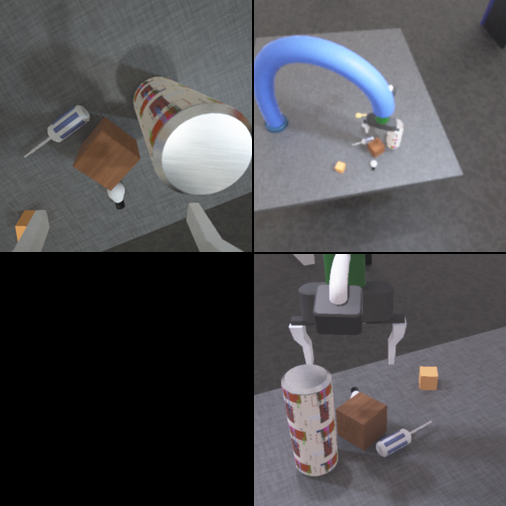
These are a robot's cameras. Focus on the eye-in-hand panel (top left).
Operator: What is the distance between the surface at 14,140 and the cube at 107,154, measured point to point in mm? Tell me briefly.
Robot: Around 123 millimetres.
Operator: How far does the camera sit from the surface at 121,43 in mm? Tell me briefly.
Robot: About 206 millimetres.
Operator: I want to know how far the can at 193,137 is from the camera. Answer in mm. Answer in a sentence.
Robot: I'd say 97 millimetres.
Operator: Please report the distance between the lens and the screwdriver at 64,126. Answer in mm. Tell me briefly.
Robot: Maybe 210 millimetres.
Operator: What's the camera depth reading for the bulb at 117,195 in mm? Answer in a sentence.
Robot: The depth is 241 millimetres.
Operator: I'd like the distance from the camera to the cube at 107,154. Answer in mm. Answer in a sentence.
Robot: That's 193 millimetres.
Operator: Give the 3D distance separating the screwdriver at 64,126 and the bulb at 117,195. Answer in mm. Tell me briefly.
Robot: roughly 104 millimetres
Operator: I want to know how far the surface at 114,7 is from the camera. Answer in mm. Tell me briefly.
Robot: Maybe 195 millimetres.
